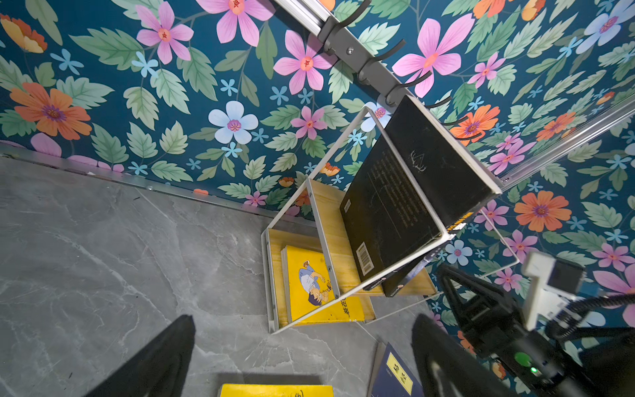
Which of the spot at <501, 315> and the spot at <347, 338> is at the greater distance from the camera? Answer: The spot at <347, 338>
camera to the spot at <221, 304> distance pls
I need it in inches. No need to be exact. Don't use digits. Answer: Sixteen inches
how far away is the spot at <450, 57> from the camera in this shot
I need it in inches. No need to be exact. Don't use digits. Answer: Sixteen inches
